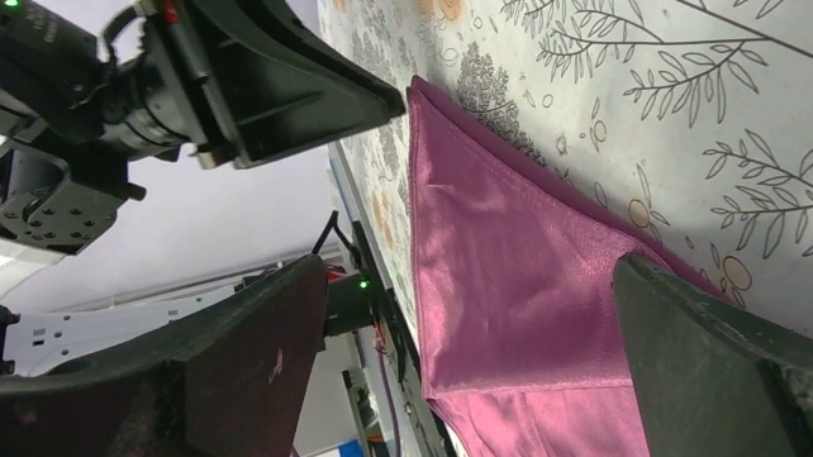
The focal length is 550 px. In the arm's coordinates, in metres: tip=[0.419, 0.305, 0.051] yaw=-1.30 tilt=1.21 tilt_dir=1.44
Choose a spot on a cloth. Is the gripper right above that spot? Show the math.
Cloth: pixel (517, 244)
Where the gripper would land: (596, 229)
Error right in the image ≈ -0.045 m
Error up in the image ≈ -0.033 m
Image right, in the arm's axes = (cos(yaw), sin(yaw)) = (cos(-1.30), sin(-1.30)) = (0.267, -0.964)
Image up, in the arm's axes = (-sin(yaw), cos(yaw)) = (0.964, 0.267)
Move = error right × image right + error up × image up = -0.045 × (0.267, -0.964) + (-0.033) × (0.964, 0.267) = (-0.044, 0.035) m
Target = tip + move = (0.419, 0.305) + (-0.044, 0.035) = (0.375, 0.340) m
Distance to move = √((-0.044)² + 0.035²) = 0.056 m
Lined up (within 0.02 m)? 0.056 ≥ 0.02, so no
